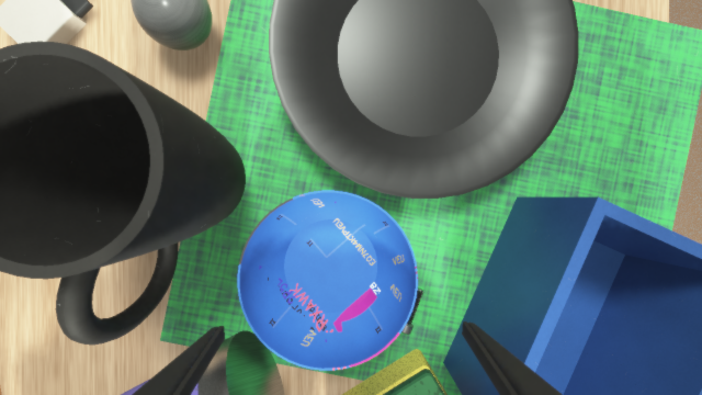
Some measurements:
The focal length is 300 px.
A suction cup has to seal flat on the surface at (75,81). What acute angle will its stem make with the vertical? 90°
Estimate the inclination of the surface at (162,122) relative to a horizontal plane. 90°
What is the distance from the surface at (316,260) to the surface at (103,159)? 128mm
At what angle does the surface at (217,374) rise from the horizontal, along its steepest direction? 48°
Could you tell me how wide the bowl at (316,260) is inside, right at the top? 94mm
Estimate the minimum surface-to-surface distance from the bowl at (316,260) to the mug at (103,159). 19mm
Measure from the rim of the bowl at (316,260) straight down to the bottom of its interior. 32mm
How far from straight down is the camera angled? 1°
